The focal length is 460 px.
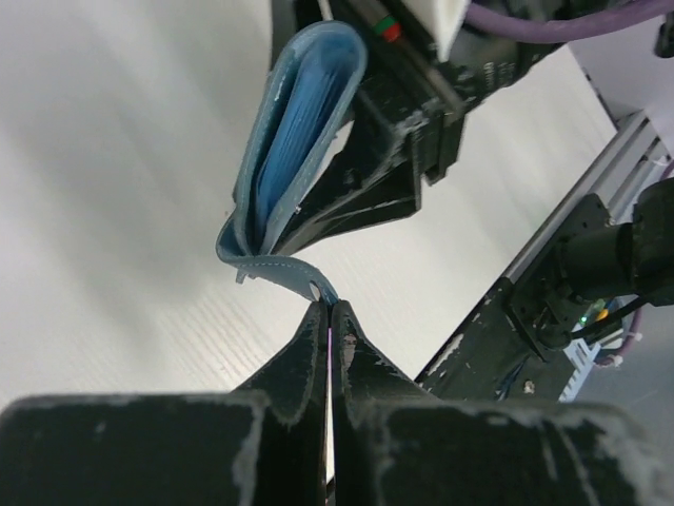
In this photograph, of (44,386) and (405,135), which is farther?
(44,386)

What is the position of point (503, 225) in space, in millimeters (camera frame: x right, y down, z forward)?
(152, -25, 414)

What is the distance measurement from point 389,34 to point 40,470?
0.146 metres

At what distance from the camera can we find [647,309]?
499mm

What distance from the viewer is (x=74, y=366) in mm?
229

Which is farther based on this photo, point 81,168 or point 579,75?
point 579,75

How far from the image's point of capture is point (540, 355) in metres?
0.393

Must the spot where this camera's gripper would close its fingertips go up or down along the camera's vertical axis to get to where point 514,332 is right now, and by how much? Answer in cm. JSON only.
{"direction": "down", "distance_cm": 4.9}

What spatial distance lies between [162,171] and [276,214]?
0.153 meters

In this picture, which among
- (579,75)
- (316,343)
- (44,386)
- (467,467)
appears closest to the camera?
(467,467)

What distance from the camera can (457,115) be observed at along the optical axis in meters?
0.156

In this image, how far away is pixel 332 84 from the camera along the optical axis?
14.2 centimetres

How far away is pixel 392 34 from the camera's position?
14.4cm

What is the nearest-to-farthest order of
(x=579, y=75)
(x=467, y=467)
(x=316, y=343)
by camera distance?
1. (x=467, y=467)
2. (x=316, y=343)
3. (x=579, y=75)

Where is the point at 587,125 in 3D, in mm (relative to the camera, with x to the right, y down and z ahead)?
(288, -146, 522)

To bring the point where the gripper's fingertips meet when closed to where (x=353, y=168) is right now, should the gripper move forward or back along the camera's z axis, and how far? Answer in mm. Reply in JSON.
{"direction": "forward", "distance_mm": 31}

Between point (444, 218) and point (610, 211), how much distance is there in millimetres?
251

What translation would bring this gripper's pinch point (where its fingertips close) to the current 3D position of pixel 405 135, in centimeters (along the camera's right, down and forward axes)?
(2.5, -5.8, 0.1)

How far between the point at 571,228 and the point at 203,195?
1.177 ft

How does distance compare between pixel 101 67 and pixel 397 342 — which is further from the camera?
pixel 397 342

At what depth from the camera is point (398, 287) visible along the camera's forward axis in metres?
0.340

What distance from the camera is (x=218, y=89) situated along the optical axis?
301mm

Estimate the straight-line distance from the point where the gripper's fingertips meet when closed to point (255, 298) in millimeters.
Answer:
144

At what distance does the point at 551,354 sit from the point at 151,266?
33.7 cm

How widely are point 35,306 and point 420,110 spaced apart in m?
0.209

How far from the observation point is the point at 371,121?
0.152 metres

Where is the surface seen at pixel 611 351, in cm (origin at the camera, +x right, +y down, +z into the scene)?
(27.1, 9.7, 44.5)
